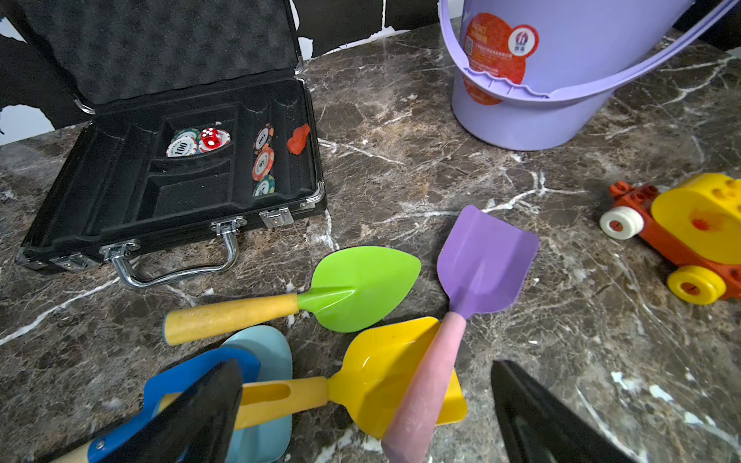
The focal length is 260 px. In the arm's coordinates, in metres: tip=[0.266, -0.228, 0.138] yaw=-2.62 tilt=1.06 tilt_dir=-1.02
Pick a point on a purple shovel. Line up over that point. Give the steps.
Purple shovel: pixel (485, 261)
Where the gripper would land: (372, 392)
Error right in the picture ≈ 0.107 m
Error up in the picture ≈ 0.095 m
Picture right, in the arm's axes = (cos(yaw), sin(yaw)) = (cos(-2.62), sin(-2.62)) = (-0.867, -0.498)
Picture up, in the arm's axes = (-sin(yaw), cos(yaw)) = (0.498, -0.867)
Move = error right * picture right + error up * picture up = 0.107 * (-0.867, -0.498) + 0.095 * (0.498, -0.867) = (-0.045, -0.136) m
Target = tip + move = (0.266, -0.228) + (-0.045, -0.136) = (0.221, -0.364) m
Length of the move = sqrt((-0.045)^2 + (-0.136)^2) = 0.143 m
Lined up before the move (within 0.02 m)? 0.143 >= 0.02, so no
